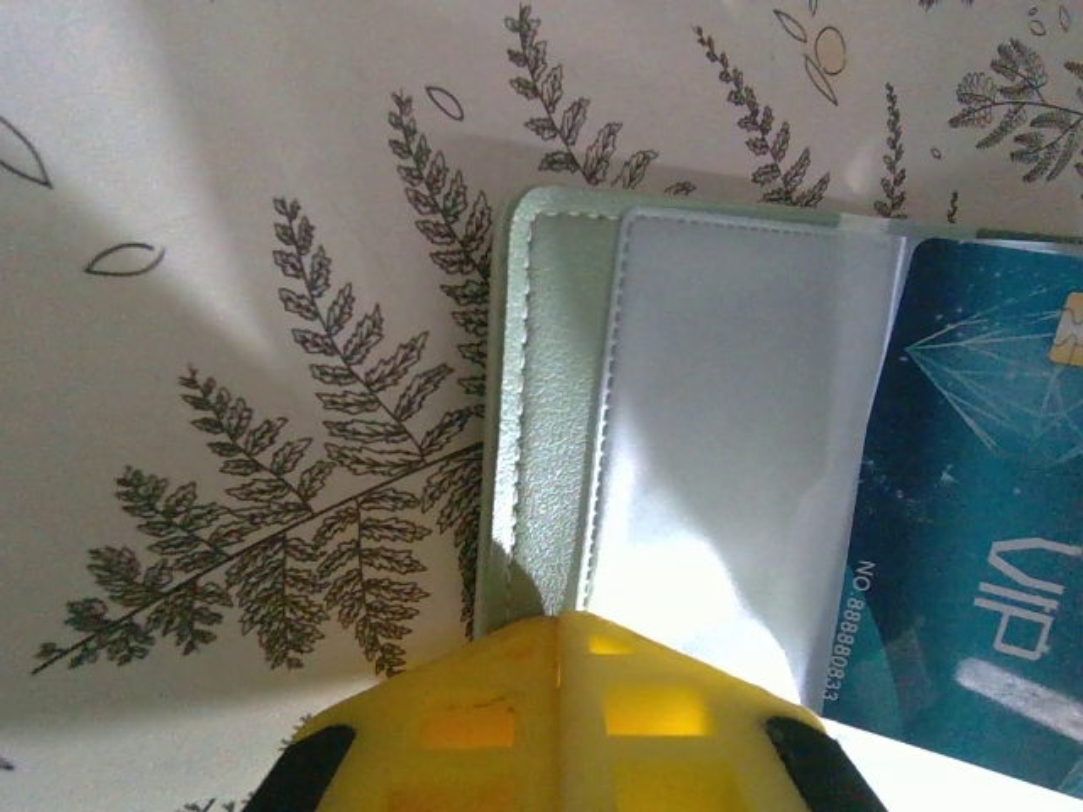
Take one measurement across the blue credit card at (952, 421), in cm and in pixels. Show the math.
Real size ≈ 8.9 cm
Endpoints: (952, 241), (952, 755)
Apparent size = 755 - 241 = 514 px
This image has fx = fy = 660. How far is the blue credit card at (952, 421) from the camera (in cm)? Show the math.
Distance from the camera = focal length * real size / apparent size = 660 * 8.9 / 514 = 11.4 cm
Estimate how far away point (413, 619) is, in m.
0.087
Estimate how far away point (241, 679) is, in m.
0.077
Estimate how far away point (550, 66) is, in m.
0.084
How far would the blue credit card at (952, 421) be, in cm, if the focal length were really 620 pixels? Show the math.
Distance from the camera = focal length * real size / apparent size = 620 * 8.9 / 514 = 10.7 cm
